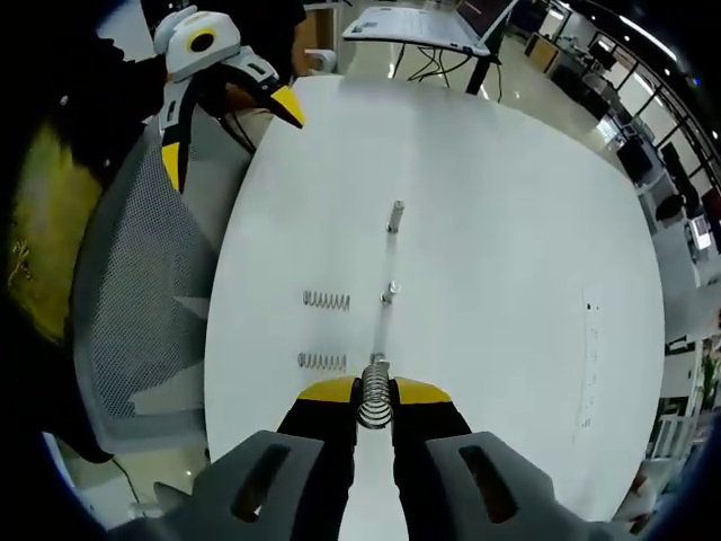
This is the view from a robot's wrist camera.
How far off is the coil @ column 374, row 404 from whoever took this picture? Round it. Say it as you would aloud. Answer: nine centimetres
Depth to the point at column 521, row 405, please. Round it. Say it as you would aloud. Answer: twenty-four centimetres
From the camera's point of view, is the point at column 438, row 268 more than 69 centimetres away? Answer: no
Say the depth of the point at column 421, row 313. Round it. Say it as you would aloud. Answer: twenty-seven centimetres
